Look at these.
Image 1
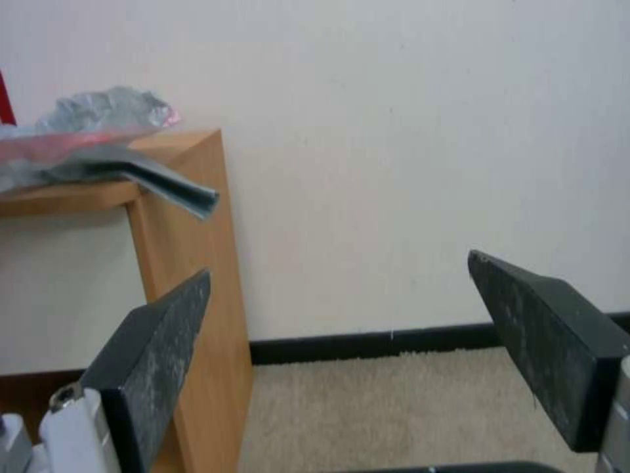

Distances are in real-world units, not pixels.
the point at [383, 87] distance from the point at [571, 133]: 41.5 centimeters
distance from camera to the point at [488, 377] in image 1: 75.7 centimeters
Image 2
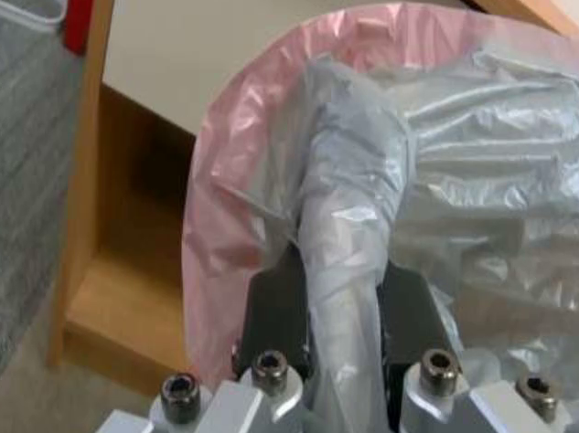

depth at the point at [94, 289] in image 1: 35.5 centimeters
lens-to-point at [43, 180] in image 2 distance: 62.0 centimeters
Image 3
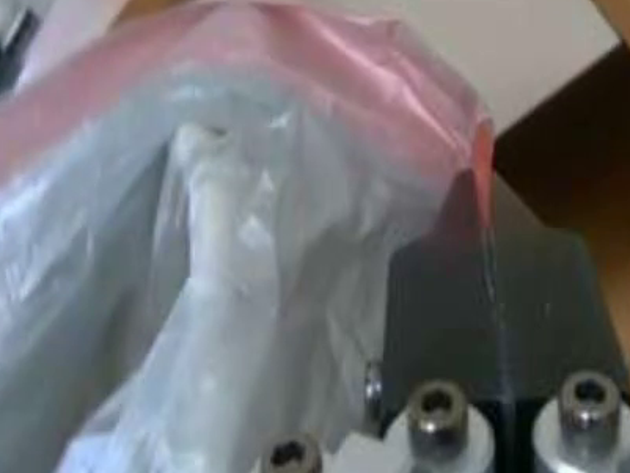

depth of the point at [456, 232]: 13.2 centimeters
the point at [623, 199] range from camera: 57.6 centimeters
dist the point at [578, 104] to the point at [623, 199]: 10.4 centimeters
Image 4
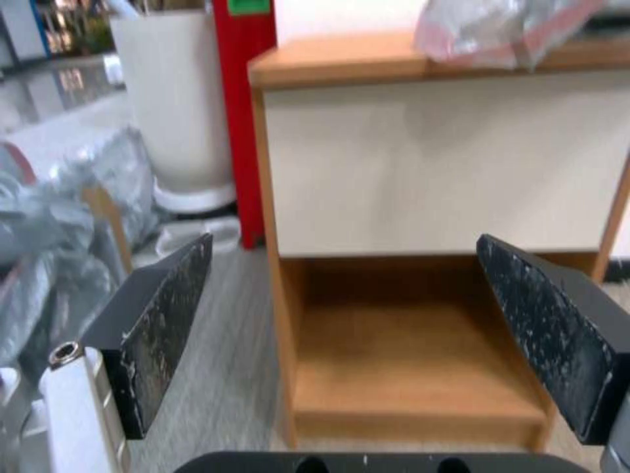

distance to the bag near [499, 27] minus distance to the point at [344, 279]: -45.0 centimeters
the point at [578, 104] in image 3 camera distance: 65.5 centimeters
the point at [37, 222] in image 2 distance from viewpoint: 57.4 centimeters
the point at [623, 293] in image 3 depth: 54.8 centimeters
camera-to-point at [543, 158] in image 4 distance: 31.7 centimeters
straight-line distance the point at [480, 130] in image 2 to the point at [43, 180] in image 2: 61.3 centimeters
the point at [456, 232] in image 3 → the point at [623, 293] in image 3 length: 46.4 centimeters
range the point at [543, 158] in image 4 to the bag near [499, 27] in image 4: 12.3 centimeters
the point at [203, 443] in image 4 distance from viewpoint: 53.3 centimeters
